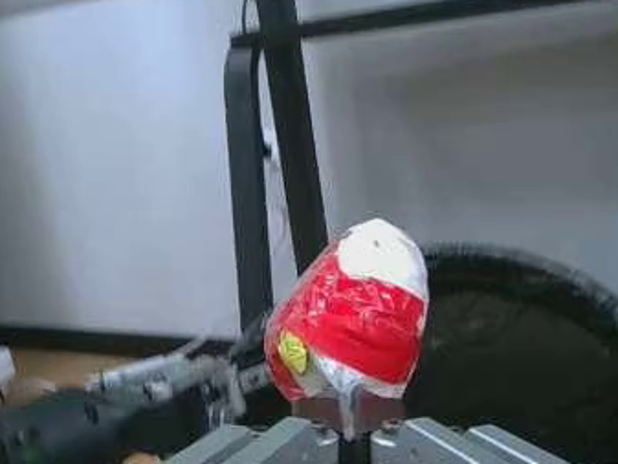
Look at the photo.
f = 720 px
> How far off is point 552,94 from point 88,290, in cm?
96.8 cm
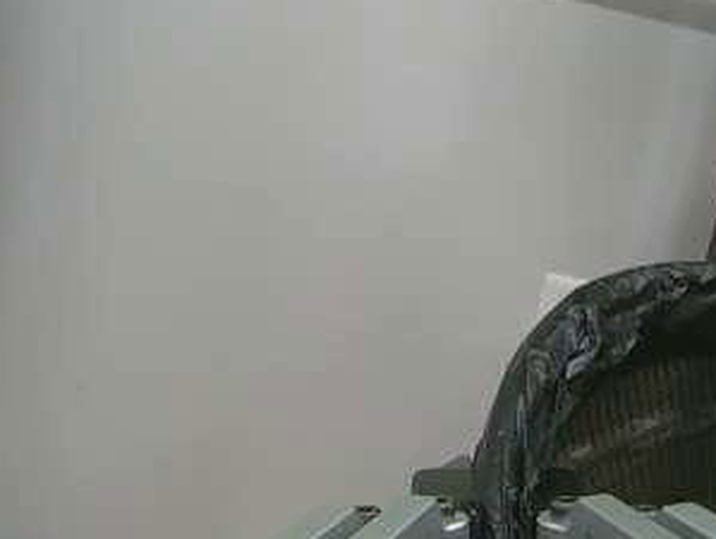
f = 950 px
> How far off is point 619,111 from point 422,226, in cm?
21.5 cm
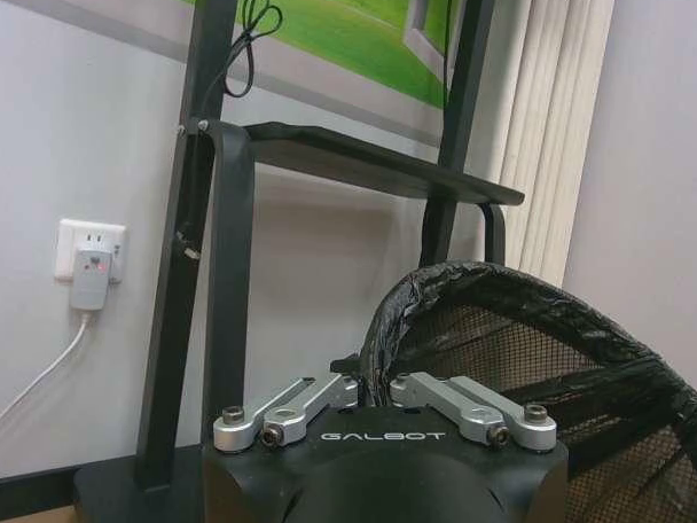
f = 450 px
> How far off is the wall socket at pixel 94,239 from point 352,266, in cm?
47.7 cm
